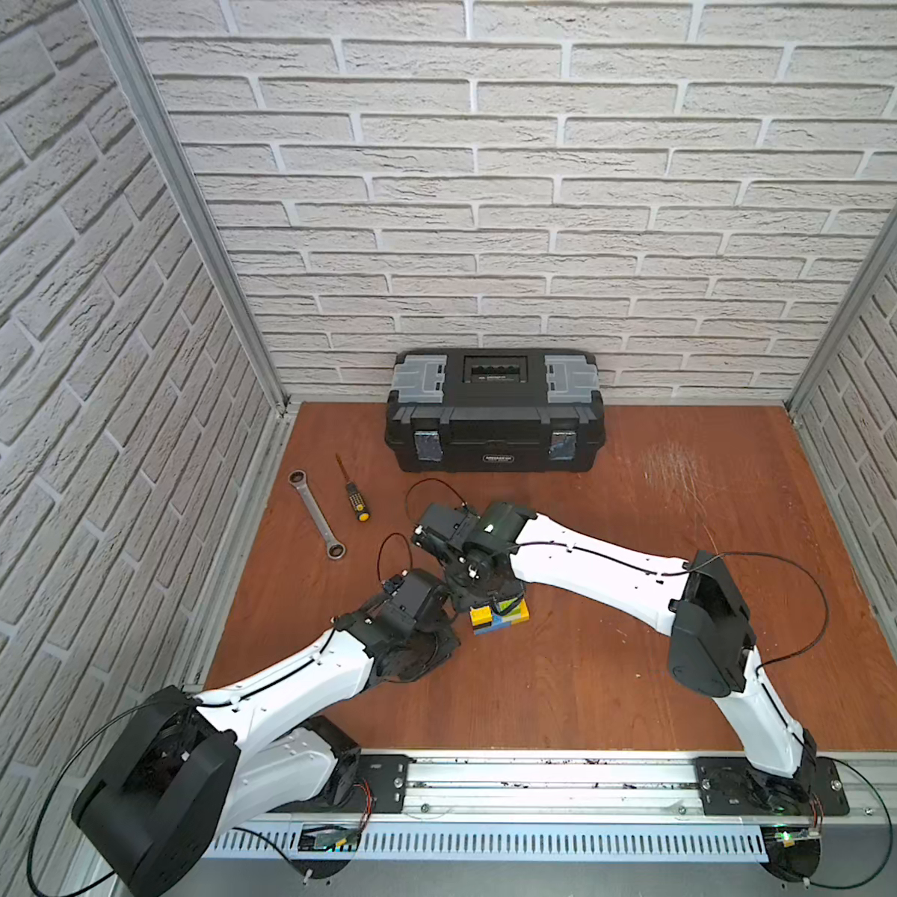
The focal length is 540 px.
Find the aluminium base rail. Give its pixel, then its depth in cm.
(457, 790), 77.1 cm
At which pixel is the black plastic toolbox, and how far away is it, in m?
(449, 410), 0.970 m
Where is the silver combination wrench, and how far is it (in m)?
(334, 549), 0.986 m
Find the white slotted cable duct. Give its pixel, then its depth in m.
(279, 842), 0.716 m
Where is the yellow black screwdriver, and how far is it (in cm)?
(356, 501), 102.5 cm
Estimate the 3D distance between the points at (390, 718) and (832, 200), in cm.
110.8
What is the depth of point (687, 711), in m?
0.827
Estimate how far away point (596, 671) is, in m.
0.859
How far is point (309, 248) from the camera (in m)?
0.989
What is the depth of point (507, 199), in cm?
91.9
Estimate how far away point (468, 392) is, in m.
1.009
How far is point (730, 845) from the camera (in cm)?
71.9
